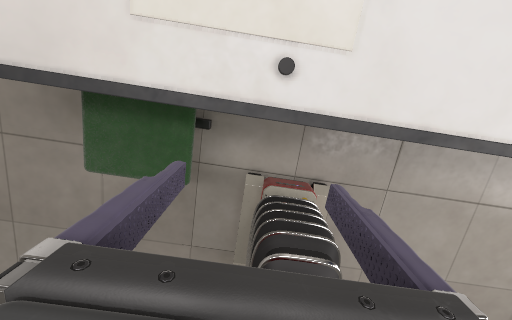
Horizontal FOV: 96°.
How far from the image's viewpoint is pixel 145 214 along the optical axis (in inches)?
5.17

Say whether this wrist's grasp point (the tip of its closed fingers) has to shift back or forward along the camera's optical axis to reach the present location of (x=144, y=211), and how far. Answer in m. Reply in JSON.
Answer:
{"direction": "back", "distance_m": 0.078}

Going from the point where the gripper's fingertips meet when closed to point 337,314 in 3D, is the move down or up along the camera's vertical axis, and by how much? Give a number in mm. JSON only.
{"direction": "down", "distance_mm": 19}

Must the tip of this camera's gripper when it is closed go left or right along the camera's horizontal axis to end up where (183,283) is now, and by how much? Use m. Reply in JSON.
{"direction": "left", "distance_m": 0.021}

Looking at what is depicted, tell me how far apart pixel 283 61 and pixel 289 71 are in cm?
2.3

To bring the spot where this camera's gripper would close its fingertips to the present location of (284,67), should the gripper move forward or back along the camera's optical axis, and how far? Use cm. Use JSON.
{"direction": "forward", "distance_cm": 26.7}

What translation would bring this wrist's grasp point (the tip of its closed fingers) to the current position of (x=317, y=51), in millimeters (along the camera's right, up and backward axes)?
(127, 249, -274)

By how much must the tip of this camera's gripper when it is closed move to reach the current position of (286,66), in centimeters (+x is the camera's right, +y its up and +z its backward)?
(6.2, 21.5, -26.7)

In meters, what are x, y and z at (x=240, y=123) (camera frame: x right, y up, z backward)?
(-0.092, 0.216, -1.363)

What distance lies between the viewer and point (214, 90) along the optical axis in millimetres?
502

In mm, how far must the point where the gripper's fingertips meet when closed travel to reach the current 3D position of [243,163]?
1220

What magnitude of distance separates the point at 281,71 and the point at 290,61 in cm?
2.6

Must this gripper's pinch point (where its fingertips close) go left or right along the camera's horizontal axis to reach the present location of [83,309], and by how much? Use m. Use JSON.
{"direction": "left", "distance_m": 0.041}

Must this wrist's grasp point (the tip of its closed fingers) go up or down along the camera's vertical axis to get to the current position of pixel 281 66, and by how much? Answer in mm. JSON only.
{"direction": "up", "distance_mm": 215}

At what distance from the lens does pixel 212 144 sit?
1396 mm

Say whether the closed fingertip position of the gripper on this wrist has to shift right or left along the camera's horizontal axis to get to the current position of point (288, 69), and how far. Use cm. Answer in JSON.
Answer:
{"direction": "right", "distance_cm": 6.6}

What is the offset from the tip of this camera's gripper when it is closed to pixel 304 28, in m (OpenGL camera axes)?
(0.097, 0.289, -0.259)

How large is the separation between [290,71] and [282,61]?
0.084 ft

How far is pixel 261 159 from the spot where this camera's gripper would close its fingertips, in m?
1.211

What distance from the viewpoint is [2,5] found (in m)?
0.464
